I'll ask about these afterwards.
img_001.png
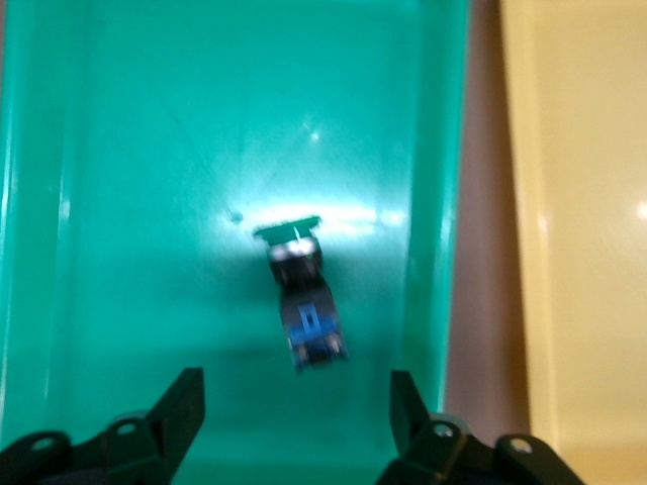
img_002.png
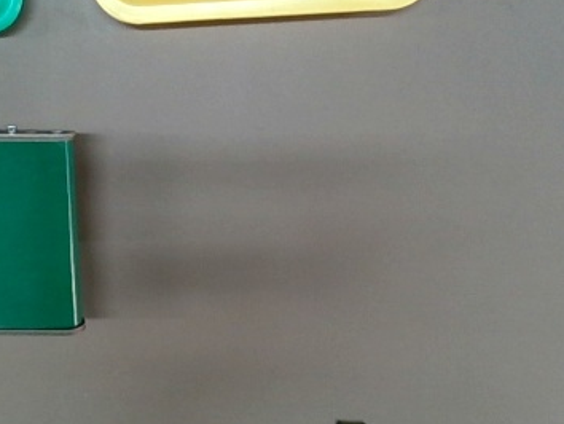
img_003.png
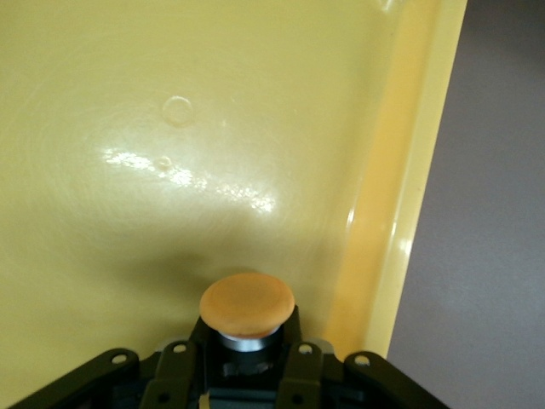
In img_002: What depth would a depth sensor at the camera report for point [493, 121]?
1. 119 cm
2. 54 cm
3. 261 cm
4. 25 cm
2
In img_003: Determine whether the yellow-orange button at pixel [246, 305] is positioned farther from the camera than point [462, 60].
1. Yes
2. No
2
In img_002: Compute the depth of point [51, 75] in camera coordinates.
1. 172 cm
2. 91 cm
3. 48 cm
3
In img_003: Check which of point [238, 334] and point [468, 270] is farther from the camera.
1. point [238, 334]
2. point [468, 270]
2
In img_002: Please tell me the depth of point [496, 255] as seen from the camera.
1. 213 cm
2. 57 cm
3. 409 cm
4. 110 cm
2
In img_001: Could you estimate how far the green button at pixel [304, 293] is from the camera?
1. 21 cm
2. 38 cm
1
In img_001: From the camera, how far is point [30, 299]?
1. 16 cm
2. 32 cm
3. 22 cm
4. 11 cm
3
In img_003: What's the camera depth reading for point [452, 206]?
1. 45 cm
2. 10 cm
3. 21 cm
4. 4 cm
3
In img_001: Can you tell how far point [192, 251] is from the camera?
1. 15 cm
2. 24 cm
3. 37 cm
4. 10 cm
2
